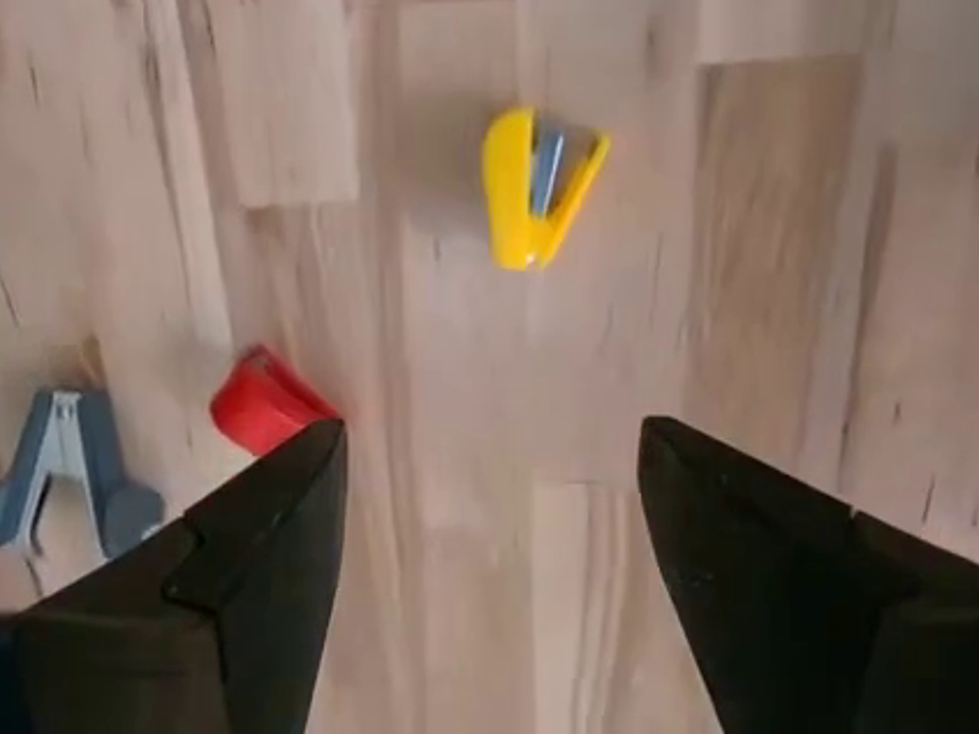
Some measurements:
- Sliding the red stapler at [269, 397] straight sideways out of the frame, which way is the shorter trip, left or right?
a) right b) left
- b)
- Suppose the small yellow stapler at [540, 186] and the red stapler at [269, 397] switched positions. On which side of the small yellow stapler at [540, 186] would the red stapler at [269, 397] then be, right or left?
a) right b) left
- a)
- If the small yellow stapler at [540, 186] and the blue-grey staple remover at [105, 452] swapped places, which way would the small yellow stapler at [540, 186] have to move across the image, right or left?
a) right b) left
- b)
